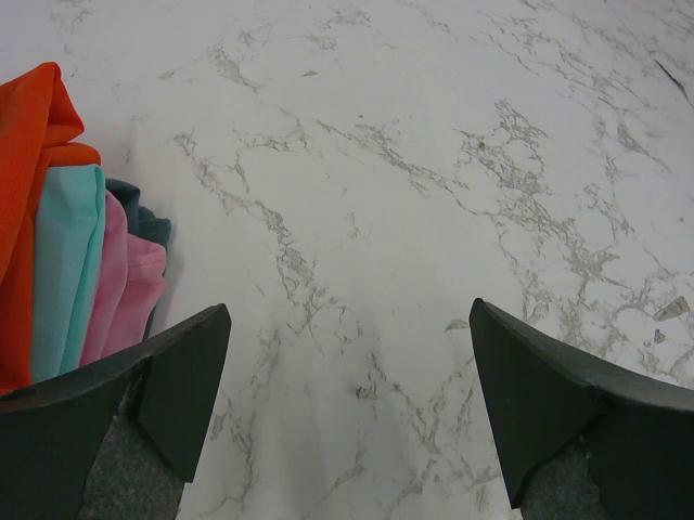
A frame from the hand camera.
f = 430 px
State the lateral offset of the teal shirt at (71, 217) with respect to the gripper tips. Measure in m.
0.117 m left.

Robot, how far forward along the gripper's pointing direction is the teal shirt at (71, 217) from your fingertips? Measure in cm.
About 4.7 cm.

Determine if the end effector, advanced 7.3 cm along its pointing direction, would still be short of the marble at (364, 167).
Yes.

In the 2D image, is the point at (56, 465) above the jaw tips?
No.

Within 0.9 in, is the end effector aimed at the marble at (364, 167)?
No.

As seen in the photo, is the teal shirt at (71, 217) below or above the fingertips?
Above.

